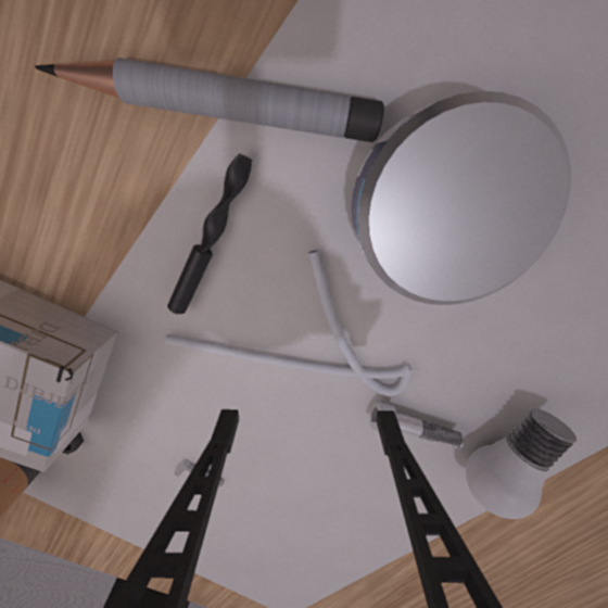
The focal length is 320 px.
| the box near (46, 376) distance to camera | 6.3 inches |
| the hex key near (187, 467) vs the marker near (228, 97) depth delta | 4.3 inches |
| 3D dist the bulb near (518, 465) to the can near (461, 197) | 6.7 inches |
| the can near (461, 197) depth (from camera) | 4.9 inches |
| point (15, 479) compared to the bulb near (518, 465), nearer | the bulb near (518, 465) |
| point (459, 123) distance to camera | 4.5 inches |
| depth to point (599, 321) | 7.3 inches |
